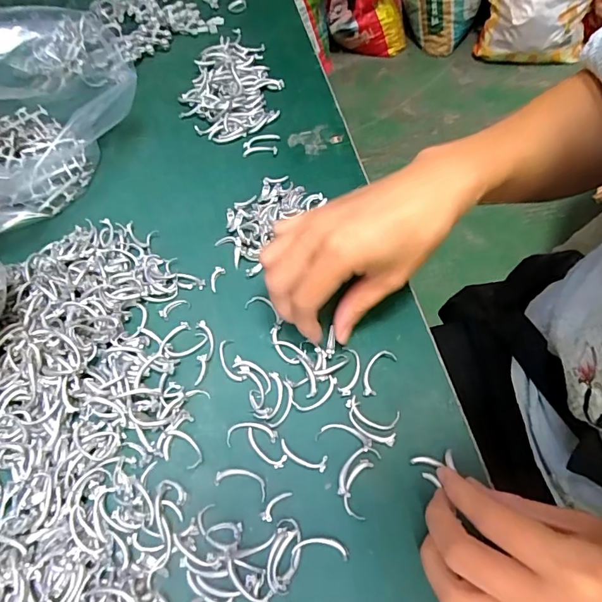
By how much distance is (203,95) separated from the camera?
42.6cm

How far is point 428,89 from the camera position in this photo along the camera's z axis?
1553 mm

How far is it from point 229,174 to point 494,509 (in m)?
0.310

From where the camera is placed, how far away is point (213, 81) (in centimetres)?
43.2

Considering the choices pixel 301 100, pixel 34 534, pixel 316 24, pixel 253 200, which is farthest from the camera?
pixel 316 24

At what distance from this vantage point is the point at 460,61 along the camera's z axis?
63.71 inches

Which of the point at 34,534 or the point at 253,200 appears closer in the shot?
the point at 34,534

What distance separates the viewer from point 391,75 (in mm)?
1583

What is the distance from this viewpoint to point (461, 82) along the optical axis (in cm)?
155.4

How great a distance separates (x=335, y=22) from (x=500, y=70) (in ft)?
1.931

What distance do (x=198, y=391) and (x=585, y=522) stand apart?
22.2 centimetres

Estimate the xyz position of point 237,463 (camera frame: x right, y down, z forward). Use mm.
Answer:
(-38, 96, 270)

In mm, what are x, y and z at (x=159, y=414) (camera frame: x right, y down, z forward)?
(-89, 71, 283)

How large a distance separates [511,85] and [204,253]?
1.594 meters

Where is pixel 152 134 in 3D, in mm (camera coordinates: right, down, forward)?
(-140, -156, 426)

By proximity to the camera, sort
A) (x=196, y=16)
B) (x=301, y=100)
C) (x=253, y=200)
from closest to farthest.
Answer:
(x=253, y=200) → (x=301, y=100) → (x=196, y=16)

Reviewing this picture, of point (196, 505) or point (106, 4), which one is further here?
point (106, 4)

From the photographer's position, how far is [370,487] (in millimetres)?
256

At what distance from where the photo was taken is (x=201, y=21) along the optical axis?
48.9 centimetres

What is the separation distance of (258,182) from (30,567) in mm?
294

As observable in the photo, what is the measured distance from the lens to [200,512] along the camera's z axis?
25.7 cm

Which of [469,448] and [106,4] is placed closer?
[469,448]

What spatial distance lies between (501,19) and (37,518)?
5.964 feet
